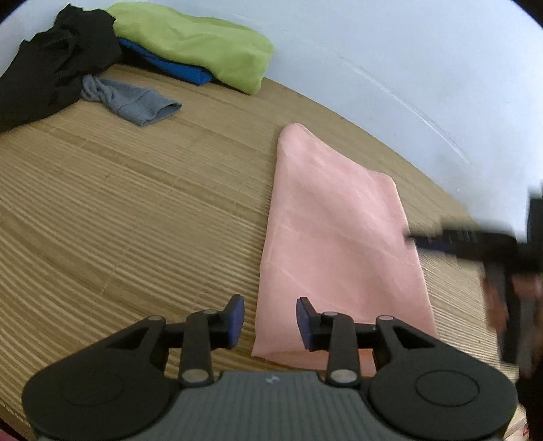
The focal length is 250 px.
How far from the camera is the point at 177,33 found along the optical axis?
38.9 centimetres

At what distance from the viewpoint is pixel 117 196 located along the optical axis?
0.691ft

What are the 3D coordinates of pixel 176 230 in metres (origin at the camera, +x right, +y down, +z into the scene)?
(-0.081, -0.003, 0.216)

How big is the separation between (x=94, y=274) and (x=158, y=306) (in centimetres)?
5.9

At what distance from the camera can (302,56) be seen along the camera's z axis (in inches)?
23.39

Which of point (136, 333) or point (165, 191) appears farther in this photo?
point (165, 191)

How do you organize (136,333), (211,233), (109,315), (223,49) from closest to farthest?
(136,333), (109,315), (211,233), (223,49)

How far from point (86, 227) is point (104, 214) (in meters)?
0.02

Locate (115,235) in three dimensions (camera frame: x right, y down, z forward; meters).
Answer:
(-0.130, 0.001, 0.189)

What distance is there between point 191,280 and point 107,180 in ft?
0.45

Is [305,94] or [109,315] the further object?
[305,94]

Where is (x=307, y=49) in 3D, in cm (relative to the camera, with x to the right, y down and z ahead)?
(11.5, -52.4, 57.4)

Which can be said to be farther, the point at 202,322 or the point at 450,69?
the point at 450,69

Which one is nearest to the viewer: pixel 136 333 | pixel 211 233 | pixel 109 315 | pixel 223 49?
pixel 136 333

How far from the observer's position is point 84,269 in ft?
0.53

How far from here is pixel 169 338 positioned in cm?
8.5

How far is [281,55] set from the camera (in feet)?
1.96

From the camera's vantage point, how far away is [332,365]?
0.06 meters

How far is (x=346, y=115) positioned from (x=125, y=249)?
754 mm

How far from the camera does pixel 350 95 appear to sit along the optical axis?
2.174 ft

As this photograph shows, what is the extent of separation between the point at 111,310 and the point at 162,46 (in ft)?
1.67

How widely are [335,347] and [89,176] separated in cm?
26.2

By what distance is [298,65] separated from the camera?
0.62m
